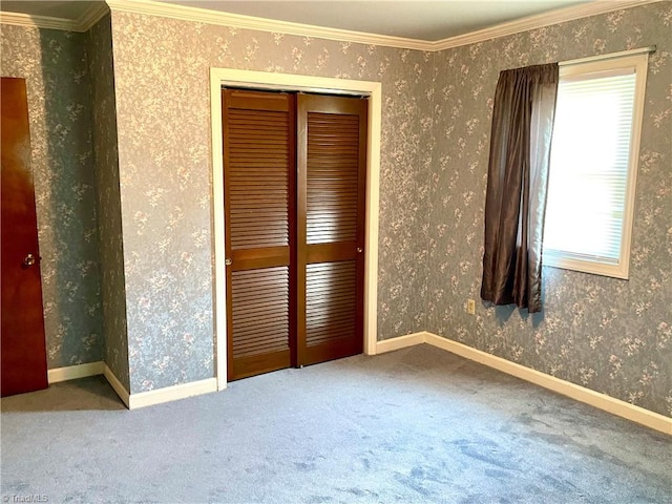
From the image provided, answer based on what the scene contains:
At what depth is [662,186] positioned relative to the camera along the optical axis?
3076mm

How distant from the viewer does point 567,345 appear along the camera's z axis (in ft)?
12.0

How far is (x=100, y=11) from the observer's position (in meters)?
3.24

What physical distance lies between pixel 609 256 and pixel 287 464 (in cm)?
222

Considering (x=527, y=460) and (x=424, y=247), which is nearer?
(x=527, y=460)

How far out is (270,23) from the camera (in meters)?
3.60

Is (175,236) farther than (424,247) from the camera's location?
No

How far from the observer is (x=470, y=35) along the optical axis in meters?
4.01

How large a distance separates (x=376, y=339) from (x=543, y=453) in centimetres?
173

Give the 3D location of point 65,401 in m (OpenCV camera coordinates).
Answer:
(-1.72, 0.95, 3.57)

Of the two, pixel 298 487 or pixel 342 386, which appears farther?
pixel 342 386

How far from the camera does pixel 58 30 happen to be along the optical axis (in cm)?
363

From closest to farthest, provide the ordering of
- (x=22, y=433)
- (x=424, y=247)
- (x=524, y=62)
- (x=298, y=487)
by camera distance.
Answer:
(x=298, y=487) → (x=22, y=433) → (x=524, y=62) → (x=424, y=247)

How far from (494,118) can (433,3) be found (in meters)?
1.00

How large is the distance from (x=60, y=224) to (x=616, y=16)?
3698mm

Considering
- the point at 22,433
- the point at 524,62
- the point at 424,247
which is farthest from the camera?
the point at 424,247

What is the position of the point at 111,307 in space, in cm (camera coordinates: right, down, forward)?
(-149, 37, 374)

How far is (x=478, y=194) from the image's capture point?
4.16 meters

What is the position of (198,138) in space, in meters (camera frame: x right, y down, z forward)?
(-0.85, -0.71, 3.49)

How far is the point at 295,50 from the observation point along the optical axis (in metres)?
3.77

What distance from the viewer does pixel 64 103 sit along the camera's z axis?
3.72m

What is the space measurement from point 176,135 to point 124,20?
2.25 ft

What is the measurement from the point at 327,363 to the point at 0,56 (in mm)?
2984
